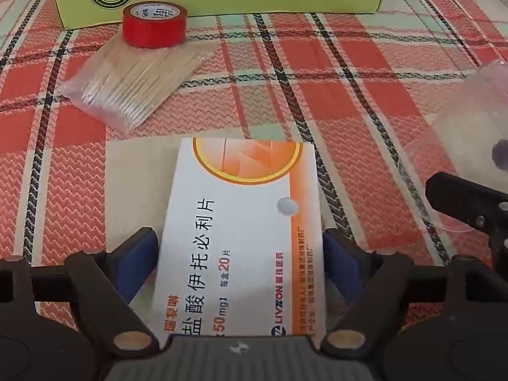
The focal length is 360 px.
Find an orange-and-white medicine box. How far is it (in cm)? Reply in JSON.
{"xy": [239, 269], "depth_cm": 12.9}
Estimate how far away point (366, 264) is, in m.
0.104
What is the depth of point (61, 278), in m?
0.086
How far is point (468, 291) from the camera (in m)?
0.077
